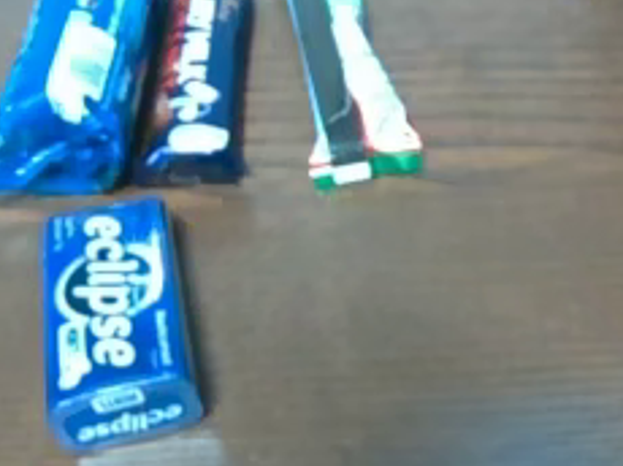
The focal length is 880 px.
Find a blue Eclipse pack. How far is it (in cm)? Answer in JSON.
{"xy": [117, 353], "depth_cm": 23.8}
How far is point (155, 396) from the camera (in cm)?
23.9
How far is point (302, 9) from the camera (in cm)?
35.1
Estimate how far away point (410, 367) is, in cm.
26.0
